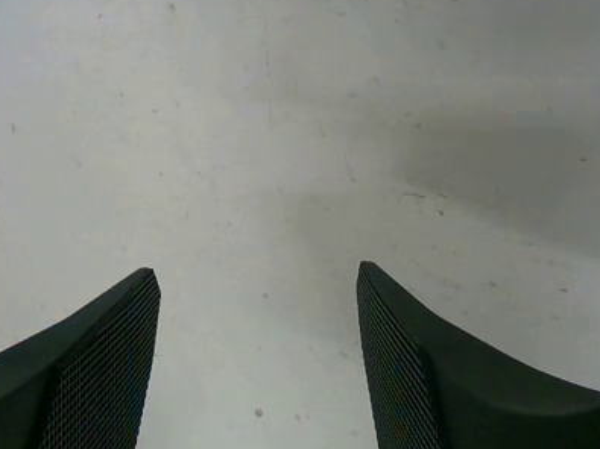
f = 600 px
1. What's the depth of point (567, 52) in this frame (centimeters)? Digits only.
13
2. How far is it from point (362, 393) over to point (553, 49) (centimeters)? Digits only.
14
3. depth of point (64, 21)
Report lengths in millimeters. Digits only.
235
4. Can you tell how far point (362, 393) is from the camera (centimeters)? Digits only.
22
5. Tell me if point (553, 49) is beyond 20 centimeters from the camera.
no
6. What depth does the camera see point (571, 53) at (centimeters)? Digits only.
13
